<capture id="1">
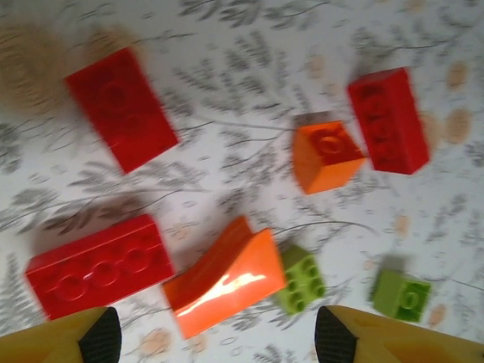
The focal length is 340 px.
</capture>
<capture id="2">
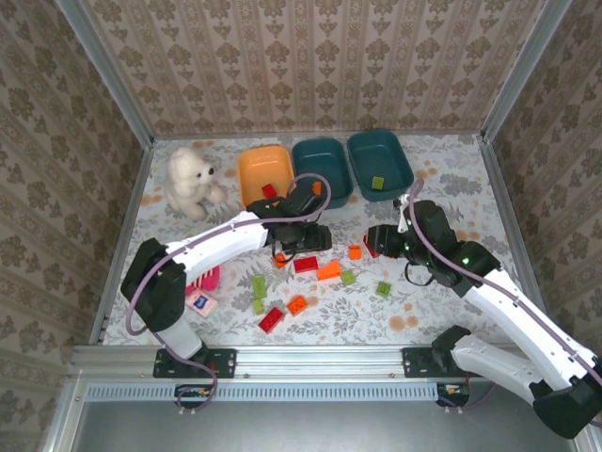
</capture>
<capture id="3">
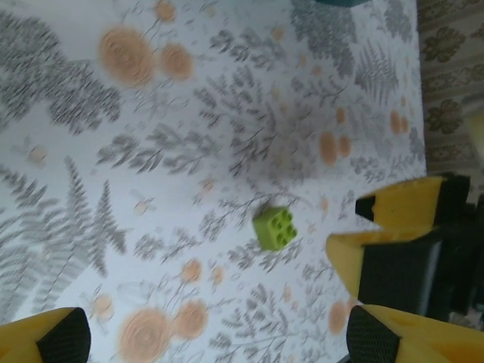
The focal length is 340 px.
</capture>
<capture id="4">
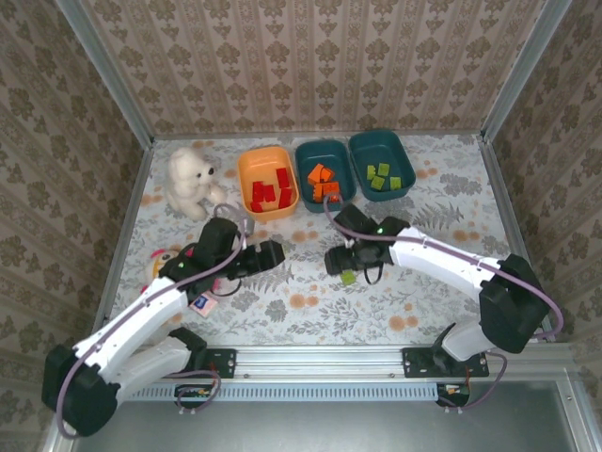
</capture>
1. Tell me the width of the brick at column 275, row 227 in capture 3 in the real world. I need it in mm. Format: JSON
{"result_mm": 35}
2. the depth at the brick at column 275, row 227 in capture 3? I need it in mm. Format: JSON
{"result_mm": 295}
